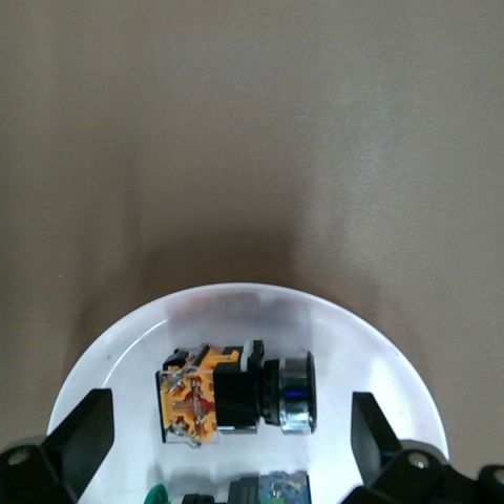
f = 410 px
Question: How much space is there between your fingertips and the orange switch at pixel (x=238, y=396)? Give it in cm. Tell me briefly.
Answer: Approximately 0.5 centimeters.

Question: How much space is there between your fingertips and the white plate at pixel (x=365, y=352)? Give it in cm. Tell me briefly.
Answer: Approximately 6.2 centimeters.

